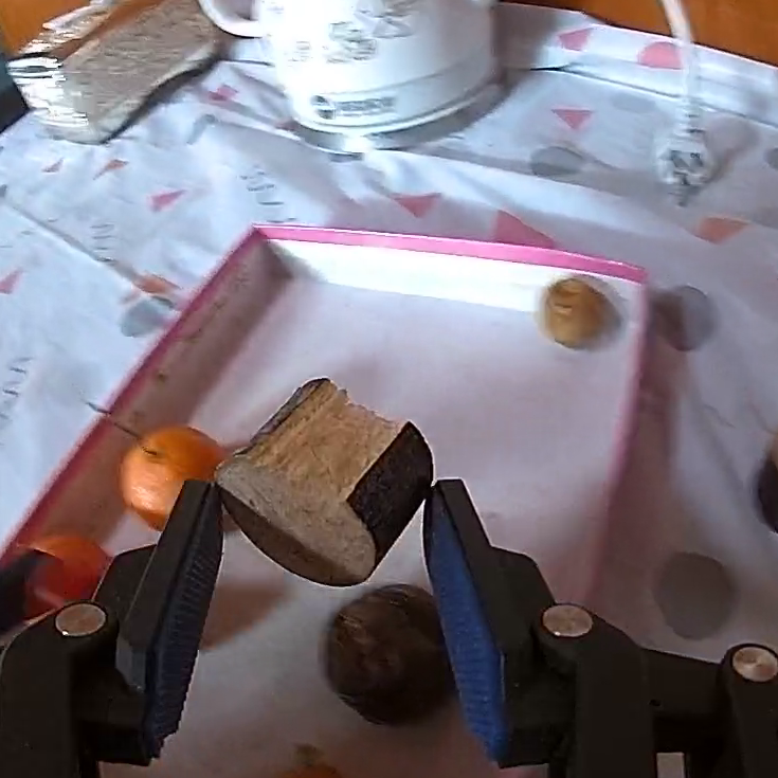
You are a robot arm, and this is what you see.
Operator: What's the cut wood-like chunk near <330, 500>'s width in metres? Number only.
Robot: 0.033
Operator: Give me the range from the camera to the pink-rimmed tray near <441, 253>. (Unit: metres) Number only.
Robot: 0.273
